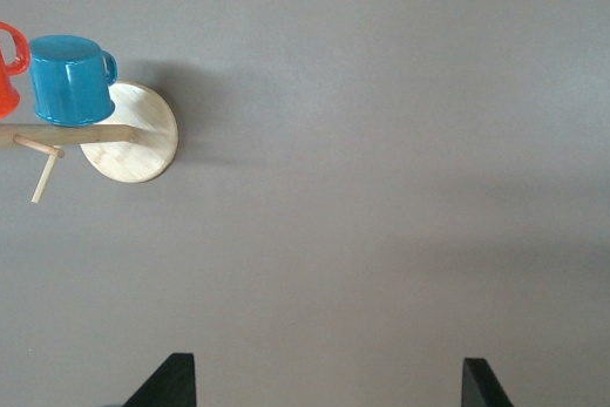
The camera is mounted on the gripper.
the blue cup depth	0.44 m
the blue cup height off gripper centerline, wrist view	up: 0.17 m
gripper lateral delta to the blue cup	left: 0.27 m
